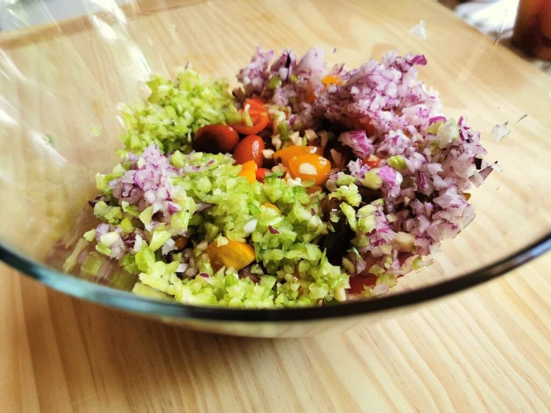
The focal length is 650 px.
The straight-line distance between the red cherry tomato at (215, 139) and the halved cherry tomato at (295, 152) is 0.041 m.
